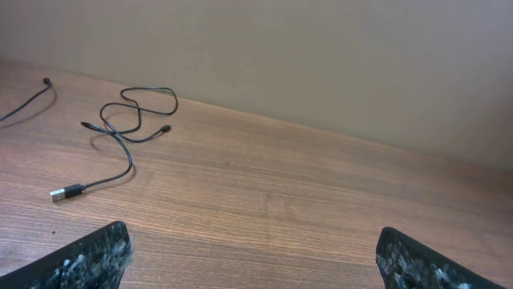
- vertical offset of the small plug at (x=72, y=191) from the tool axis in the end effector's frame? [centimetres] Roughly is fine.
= down 11
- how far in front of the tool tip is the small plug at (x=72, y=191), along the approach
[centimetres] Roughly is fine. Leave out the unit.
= 17
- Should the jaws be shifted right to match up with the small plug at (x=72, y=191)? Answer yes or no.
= no
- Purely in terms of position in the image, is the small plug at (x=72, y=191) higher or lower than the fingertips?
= higher
